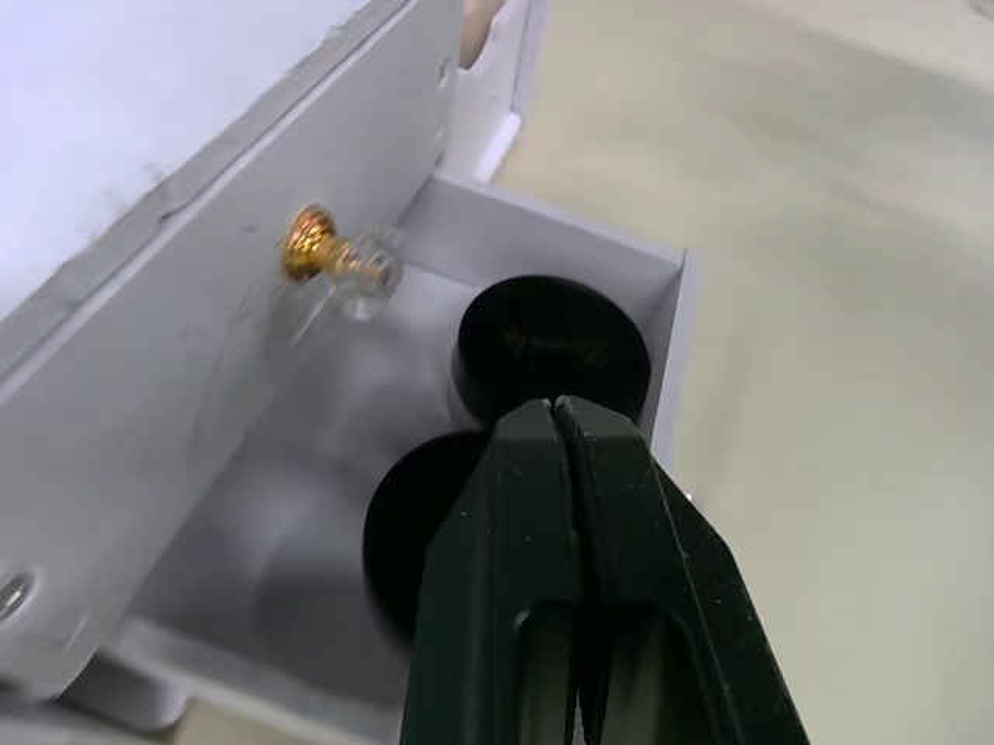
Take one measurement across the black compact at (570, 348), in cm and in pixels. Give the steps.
Real span ≈ 5.1 cm
Edges: (454, 353), (645, 345)
Span in the image = √((645 − 454)² + (353 − 345)²) = 191 px
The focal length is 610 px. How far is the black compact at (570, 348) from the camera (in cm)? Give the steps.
Depth = focal length × real span ÷ span in the image = 610 × 5.1 ÷ 191 = 16.3 cm
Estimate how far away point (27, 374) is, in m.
0.066
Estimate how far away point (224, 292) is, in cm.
9.3
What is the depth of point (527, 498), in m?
0.065
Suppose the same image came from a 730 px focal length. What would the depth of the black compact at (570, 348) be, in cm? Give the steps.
Depth = focal length × real span ÷ span in the image = 730 × 5.1 ÷ 191 = 19.5 cm
